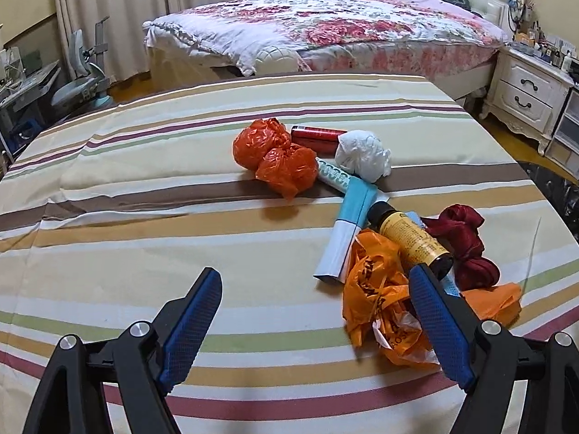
The z-distance from the camera to the white wad at [364, 155] is 0.221 m.
To fit around the white wad at [364, 155], the fingers should spread 0.048 m.
The camera sees the loose bag at [377, 305] at a depth of 0.129 m.
Comparing how far the striped tabletop at [127, 174] and the yellow label at [412, 240] are from the camera, the farther is the striped tabletop.
